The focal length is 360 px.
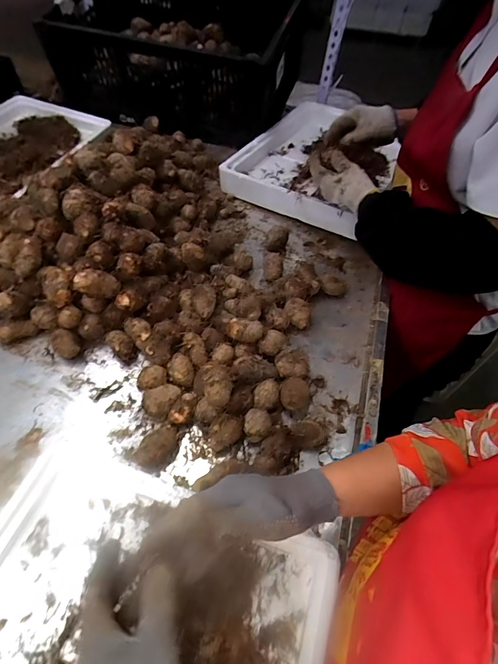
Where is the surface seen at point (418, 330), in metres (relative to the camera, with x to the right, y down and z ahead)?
(0.297, -0.002, 0.631)

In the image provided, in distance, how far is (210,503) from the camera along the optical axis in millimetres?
302

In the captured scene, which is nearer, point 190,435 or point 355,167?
point 190,435

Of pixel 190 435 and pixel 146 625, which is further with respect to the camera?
pixel 190 435

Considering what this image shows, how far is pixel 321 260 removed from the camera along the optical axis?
2.393 ft

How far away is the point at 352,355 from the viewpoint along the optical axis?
0.599 m

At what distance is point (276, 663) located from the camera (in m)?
0.362

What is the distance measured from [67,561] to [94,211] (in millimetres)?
476

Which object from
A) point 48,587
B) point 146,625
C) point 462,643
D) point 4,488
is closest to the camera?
point 462,643

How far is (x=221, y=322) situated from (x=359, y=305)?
0.257m

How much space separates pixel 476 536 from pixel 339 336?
1.414 ft

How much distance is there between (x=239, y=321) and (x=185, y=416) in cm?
16.4

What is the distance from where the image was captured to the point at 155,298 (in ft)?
1.957

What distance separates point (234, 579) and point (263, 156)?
85.4cm

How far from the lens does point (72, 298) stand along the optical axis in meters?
0.574

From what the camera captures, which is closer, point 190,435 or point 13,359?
point 190,435

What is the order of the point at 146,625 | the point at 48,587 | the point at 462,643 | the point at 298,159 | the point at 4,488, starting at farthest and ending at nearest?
the point at 298,159, the point at 4,488, the point at 48,587, the point at 146,625, the point at 462,643

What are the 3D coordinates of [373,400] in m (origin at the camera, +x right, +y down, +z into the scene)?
(0.183, 0.101, 0.529)

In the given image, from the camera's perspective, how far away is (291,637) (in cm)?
37.3

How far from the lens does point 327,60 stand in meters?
0.862

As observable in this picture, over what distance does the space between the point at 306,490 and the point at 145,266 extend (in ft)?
1.391

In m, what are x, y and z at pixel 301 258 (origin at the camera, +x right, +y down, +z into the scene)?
(0.107, -0.151, 0.737)

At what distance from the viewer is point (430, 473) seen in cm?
32.9
